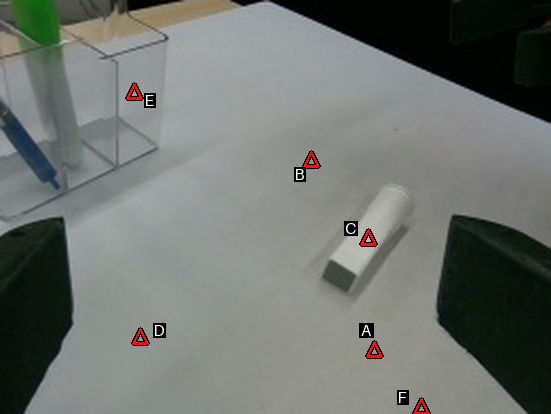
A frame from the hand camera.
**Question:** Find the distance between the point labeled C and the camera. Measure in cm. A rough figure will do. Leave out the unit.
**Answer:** 28

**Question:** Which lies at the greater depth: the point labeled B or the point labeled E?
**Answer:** point labeled B

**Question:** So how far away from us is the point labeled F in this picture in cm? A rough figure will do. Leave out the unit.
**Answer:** 23

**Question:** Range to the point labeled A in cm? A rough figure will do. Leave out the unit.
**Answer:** 25

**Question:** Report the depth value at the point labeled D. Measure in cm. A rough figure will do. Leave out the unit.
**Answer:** 22

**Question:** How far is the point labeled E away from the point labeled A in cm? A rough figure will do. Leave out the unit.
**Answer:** 21

